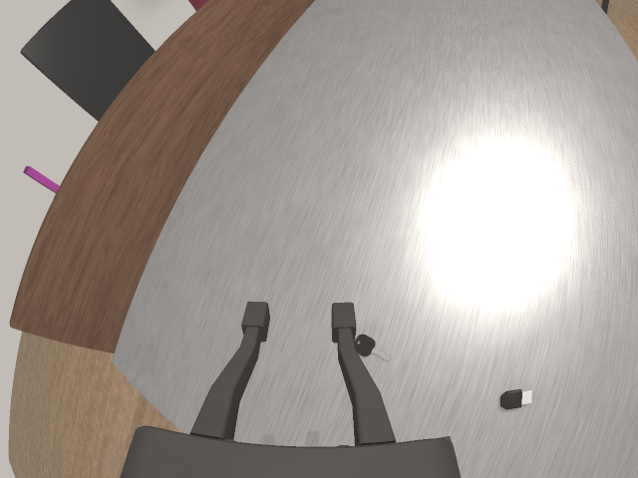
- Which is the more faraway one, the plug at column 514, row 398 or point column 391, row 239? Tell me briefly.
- Point column 391, row 239 sits farther back.
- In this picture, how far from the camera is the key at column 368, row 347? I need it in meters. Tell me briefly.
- Roughly 0.303 meters.
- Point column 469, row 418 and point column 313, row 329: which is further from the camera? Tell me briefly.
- Point column 313, row 329, I'd say.
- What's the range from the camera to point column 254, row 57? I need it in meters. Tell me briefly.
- About 0.705 meters from the camera.
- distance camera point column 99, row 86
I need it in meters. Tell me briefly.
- Point column 99, row 86 sits about 1.278 meters away.
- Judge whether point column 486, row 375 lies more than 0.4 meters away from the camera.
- No
